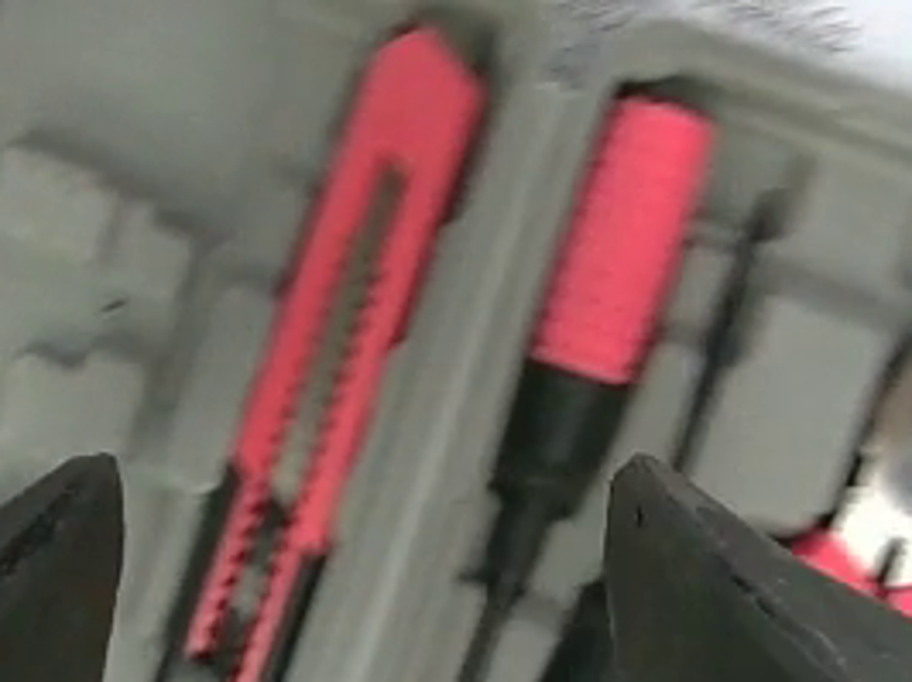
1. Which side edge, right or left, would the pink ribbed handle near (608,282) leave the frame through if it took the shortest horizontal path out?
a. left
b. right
b. right
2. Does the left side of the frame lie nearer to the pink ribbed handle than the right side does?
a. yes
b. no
b. no
